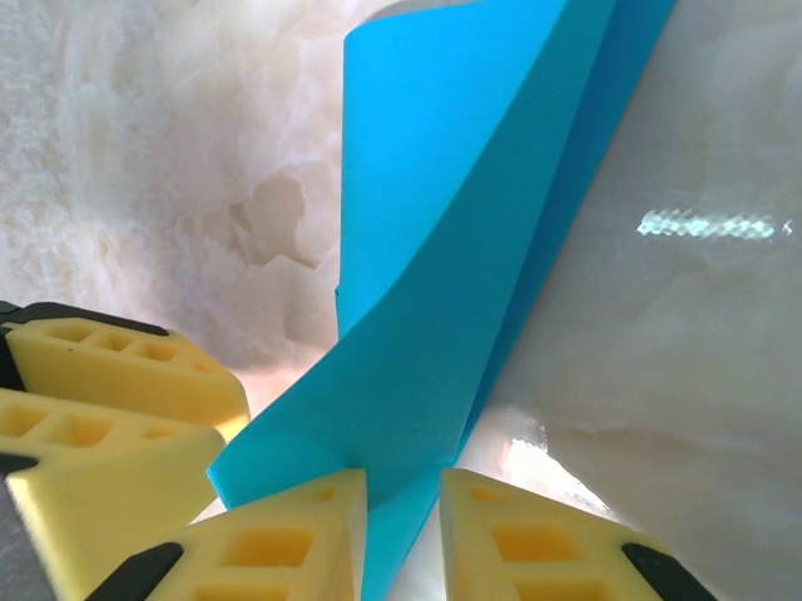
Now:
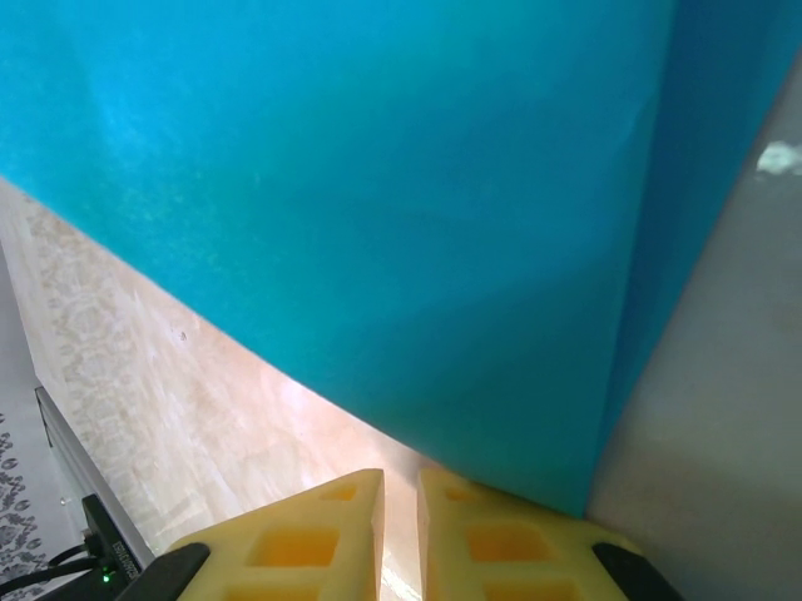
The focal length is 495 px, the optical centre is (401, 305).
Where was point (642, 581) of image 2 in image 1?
on the gripper
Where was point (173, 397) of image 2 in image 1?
hidden
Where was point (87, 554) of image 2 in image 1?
out of view
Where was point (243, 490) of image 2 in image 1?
hidden
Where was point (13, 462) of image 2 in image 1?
out of view
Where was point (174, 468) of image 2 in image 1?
hidden
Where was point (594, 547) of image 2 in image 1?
on the gripper
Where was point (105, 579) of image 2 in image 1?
out of view
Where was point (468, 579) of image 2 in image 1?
on the gripper
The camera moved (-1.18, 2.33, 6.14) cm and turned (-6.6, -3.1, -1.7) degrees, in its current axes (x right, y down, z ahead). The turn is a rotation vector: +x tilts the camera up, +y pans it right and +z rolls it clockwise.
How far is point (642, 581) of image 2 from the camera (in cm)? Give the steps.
Match in image 1: it moves with the camera, so can't triangulate
Depth by eye ≈ 5.5 cm
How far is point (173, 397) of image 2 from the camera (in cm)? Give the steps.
Match in image 1: hidden, so can't triangulate
Depth by eye ≈ 19.5 cm
